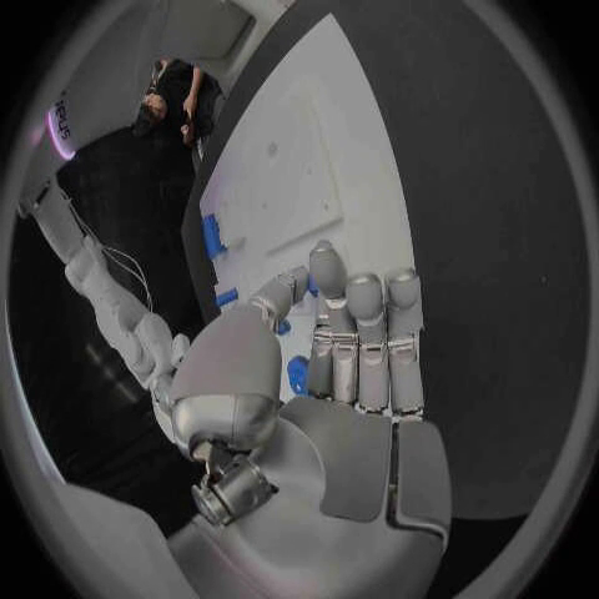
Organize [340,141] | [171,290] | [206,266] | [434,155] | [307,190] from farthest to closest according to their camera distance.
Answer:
[171,290]
[206,266]
[307,190]
[340,141]
[434,155]

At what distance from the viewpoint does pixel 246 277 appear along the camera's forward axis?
0.26 meters

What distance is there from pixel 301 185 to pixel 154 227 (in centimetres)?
115.8

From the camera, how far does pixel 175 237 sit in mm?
875

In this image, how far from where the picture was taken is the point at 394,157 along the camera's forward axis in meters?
0.10

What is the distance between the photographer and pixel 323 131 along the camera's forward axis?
120 millimetres

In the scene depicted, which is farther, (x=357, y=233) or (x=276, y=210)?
(x=276, y=210)

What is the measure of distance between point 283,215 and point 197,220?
351mm

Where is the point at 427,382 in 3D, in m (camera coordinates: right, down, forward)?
(0.112, 0.059, 0.121)

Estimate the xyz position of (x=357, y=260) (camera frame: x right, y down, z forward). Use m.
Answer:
(0.046, -0.027, 0.136)

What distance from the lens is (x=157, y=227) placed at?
2.644ft

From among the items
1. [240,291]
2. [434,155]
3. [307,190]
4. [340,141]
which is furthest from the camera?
[240,291]

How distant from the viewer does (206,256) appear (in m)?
0.39

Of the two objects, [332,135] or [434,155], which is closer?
[434,155]

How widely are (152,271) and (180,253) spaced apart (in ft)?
0.63

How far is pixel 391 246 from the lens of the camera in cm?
11.6

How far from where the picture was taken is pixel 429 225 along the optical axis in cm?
9.5

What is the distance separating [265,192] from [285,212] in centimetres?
3.8

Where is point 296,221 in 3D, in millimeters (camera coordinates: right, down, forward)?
(-6, -61, 158)

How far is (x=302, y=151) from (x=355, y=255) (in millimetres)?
89

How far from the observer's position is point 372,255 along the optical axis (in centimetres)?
12.7

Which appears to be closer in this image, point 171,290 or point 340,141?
point 340,141

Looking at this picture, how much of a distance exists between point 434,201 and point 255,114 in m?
0.21
